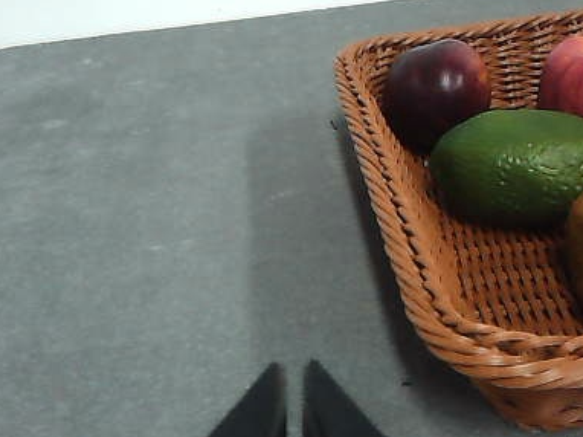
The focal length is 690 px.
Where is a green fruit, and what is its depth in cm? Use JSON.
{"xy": [508, 168], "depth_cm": 30.7}
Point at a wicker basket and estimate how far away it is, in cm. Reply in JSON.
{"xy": [489, 303], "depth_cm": 29.4}
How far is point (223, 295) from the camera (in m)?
0.334
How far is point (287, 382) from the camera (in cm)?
28.1
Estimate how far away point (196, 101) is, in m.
0.539
